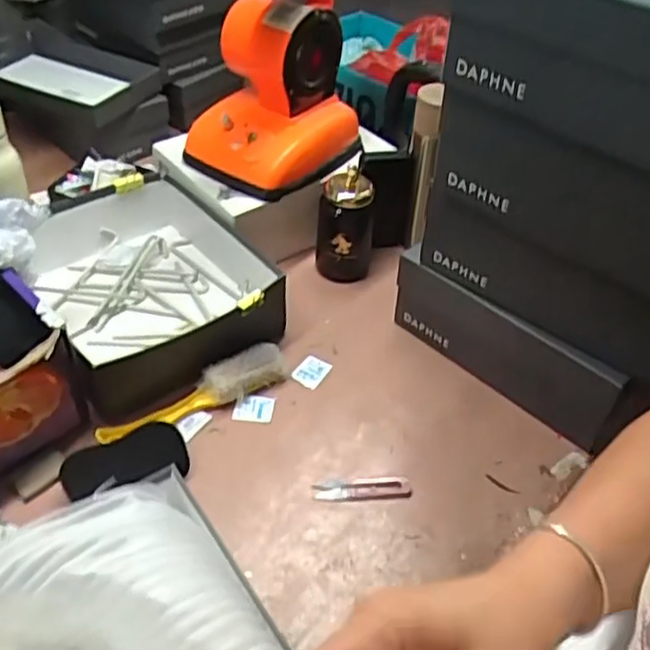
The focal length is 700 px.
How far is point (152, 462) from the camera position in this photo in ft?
2.41

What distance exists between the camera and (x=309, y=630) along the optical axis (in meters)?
0.64

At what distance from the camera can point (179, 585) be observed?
0.51 meters

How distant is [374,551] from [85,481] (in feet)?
1.00

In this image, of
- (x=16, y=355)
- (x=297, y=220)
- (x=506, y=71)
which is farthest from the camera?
(x=297, y=220)

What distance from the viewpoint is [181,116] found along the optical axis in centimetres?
121.6

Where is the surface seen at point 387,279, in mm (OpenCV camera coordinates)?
(89, -64, 987)

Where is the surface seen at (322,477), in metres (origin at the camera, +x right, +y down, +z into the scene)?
(-0.003, 0.164, 0.750)

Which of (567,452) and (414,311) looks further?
(414,311)

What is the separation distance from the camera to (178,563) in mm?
529

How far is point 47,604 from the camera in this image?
51.4 centimetres

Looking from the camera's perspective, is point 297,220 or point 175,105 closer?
point 297,220

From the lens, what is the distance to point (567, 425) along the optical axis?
841mm

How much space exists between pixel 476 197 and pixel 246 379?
32.8 centimetres

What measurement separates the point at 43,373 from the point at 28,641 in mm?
255

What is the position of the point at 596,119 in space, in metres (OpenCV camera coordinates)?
(0.237, -0.179, 0.608)

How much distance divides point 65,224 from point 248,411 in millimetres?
395

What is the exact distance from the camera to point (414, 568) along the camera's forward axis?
672mm

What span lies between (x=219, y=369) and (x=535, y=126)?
1.400 ft

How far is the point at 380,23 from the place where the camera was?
1234mm

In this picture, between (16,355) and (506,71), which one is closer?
(506,71)

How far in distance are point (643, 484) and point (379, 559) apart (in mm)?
360

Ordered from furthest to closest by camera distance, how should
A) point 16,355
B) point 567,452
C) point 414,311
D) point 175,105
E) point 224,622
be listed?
point 175,105 → point 414,311 → point 567,452 → point 16,355 → point 224,622
